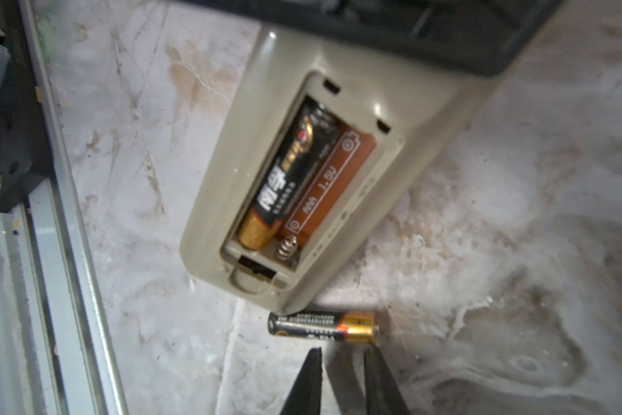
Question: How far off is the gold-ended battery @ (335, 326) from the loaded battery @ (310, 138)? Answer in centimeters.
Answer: about 6.6cm

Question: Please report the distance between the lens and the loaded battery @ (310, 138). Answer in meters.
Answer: about 0.061m

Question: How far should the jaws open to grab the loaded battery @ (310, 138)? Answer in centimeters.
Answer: about 1.0cm

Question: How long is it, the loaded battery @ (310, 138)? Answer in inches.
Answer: about 1.7in

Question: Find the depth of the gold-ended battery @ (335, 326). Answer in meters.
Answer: about 0.096m

